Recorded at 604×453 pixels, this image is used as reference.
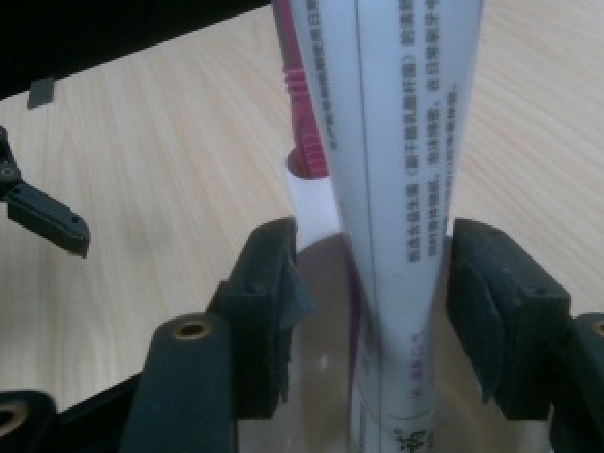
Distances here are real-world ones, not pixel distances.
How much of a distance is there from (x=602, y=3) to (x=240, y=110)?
0.309 meters

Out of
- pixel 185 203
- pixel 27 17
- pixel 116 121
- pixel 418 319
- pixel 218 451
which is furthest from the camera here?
pixel 27 17

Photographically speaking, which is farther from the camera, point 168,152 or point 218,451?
point 168,152

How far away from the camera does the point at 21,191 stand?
216 mm

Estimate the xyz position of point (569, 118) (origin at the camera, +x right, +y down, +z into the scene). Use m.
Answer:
(0.170, -0.068, 0.273)

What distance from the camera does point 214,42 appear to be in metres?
0.418

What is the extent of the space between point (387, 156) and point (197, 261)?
0.681 ft

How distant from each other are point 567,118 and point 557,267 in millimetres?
118

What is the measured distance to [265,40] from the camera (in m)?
0.403

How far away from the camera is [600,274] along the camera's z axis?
8.03 inches

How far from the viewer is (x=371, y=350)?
8.2cm

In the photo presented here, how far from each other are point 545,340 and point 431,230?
0.98 inches

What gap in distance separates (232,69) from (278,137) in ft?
0.347

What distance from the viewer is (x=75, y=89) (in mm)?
406

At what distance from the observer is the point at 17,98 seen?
16.32 inches

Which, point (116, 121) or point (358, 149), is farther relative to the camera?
point (116, 121)

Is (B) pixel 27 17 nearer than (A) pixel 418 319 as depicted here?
No

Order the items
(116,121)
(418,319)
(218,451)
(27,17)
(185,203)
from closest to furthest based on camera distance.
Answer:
(218,451), (418,319), (185,203), (116,121), (27,17)

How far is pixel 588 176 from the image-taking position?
0.793ft

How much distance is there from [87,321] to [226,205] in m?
0.098

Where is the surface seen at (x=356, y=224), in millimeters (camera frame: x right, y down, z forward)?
(9, 0, 71)

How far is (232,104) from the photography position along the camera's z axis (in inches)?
13.71

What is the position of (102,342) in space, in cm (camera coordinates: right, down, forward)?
(-10.0, 5.8, 23.4)
